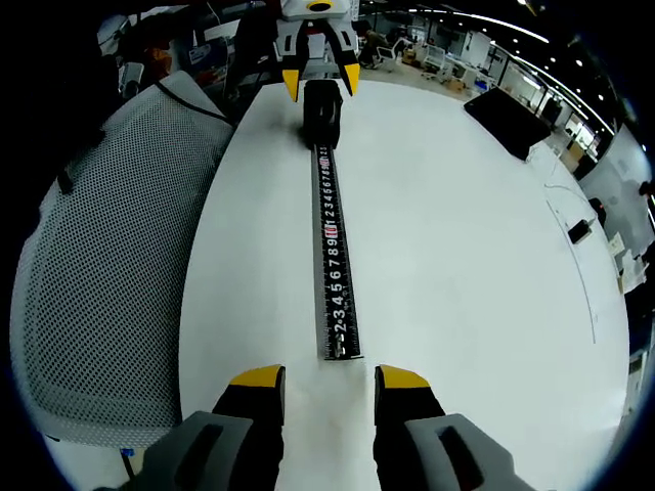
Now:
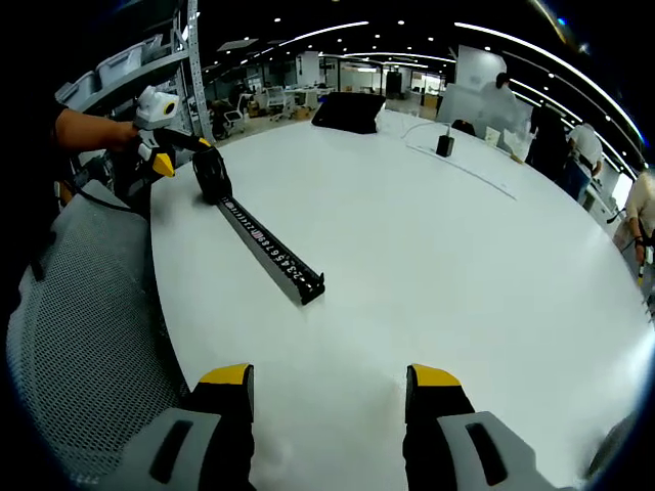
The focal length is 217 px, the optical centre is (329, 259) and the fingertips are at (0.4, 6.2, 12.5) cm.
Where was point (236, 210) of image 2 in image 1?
[328, 175]
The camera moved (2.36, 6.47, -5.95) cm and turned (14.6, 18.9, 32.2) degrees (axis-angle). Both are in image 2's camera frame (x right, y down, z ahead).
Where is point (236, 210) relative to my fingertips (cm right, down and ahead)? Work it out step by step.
Same point in image 1: (328, 175)
Lens distortion: small
Corrected for the turn = (328, 175) rotated by (-14.6, -18.9, -32.2) degrees = (227, 261)
Disparity in y = 261 - 210 = 51 px
Pixels from centre = 261 - 259 = 2 px
Depth = (focal length * move down - pixels from centre * move ahead) / disparity = (217 * 6.47 - 2 * (-5.95)) / 51 = (1403.99 - (-11.9)) / 51 = 1415.89 / 51 = 27.8 cm
Right of the camera: about -12.9 cm
Down from the camera: about -6.8 cm
Offset = (right, down, depth) - fingertips = (-12.9, -6.8, 27.8) - (0.4, 6.2, 12.5) = (-13.3, -13.0, 15.3) cm
Is that point where the fingertips would close? no
